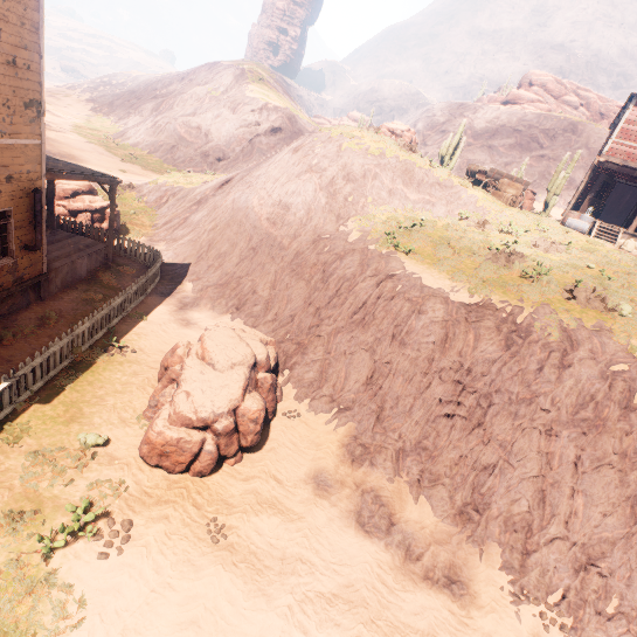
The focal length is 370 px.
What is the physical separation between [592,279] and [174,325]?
1495 cm

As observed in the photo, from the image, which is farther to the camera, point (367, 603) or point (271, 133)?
point (271, 133)

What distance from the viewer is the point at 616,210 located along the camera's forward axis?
1072 inches

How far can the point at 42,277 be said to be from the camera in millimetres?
12158

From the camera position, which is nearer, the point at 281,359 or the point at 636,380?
the point at 636,380

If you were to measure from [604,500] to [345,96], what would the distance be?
291 feet

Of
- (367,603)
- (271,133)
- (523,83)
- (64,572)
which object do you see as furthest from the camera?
(523,83)

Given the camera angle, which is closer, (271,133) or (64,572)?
(64,572)

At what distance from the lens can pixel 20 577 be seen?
5625 mm

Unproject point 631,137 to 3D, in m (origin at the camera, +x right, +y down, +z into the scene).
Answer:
(16.75, -9.67, 20.20)

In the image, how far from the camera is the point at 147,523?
7171 millimetres

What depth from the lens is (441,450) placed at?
10.2 meters

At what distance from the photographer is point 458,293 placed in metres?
11.8

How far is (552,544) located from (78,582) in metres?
9.57

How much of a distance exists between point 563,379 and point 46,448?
40.0 ft

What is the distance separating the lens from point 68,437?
828 centimetres

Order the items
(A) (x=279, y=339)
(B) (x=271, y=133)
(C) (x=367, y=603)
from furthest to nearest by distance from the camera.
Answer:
(B) (x=271, y=133) > (A) (x=279, y=339) > (C) (x=367, y=603)

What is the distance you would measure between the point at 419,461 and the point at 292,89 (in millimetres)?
75740

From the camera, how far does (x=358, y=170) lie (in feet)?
59.0

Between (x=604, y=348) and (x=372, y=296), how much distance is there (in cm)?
661

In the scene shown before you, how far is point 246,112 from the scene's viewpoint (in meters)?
42.7

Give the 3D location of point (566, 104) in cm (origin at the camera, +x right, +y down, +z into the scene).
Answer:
(3623, -3122, 5544)

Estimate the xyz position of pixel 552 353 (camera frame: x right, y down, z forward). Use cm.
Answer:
(627, 95, 997)
